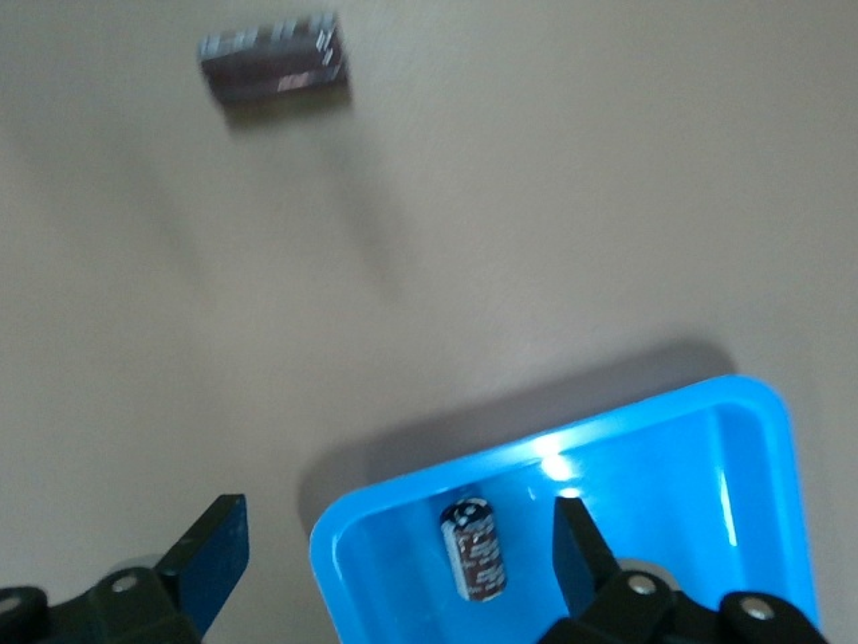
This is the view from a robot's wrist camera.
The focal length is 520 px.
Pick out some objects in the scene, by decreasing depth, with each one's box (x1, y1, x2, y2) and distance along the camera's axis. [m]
blue plastic tray: [311, 376, 818, 644], 0.311 m
black battery: [441, 498, 507, 601], 0.275 m

